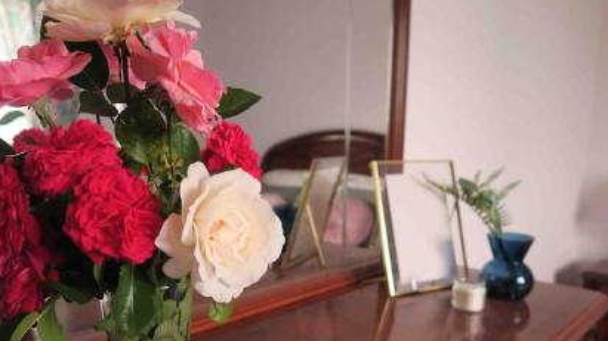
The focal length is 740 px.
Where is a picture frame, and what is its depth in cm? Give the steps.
Location: (419, 226)
Endpoints: (406, 160), (429, 291)
Size in pixels = sqrt((429 - 406)^2 + (291 - 160)^2) = 133 px
True size ≈ 23.2 cm
Distance from the camera = focal length * true size / size in pixels = 740 * 23.2 / 133 = 129.1 cm
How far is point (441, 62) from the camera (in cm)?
144.6
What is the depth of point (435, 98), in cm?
145.2
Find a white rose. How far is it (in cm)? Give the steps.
Location: (221, 233)
Endpoints: (218, 301), (224, 171)
Size in pixels = sqrt((224 - 218)^2 + (301 - 171)^2) = 130 px
True size ≈ 11.6 cm
Distance from the camera = focal length * true size / size in pixels = 740 * 11.6 / 130 = 66.0 cm
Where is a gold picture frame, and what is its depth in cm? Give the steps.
Location: (389, 226)
Endpoints: (401, 161), (429, 291)
Size in pixels = sqrt((429 - 401)^2 + (291 - 161)^2) = 133 px
True size ≈ 22.4 cm
Distance from the camera = focal length * true size / size in pixels = 740 * 22.4 / 133 = 124.6 cm
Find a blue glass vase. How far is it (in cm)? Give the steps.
Location: (508, 267)
Endpoints: (506, 298), (511, 233)
Size in pixels = sqrt((511 - 506)^2 + (298 - 233)^2) = 65 px
True size ≈ 10.9 cm
Distance from the camera = focal length * true size / size in pixels = 740 * 10.9 / 65 = 124.1 cm
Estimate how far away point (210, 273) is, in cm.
65.4
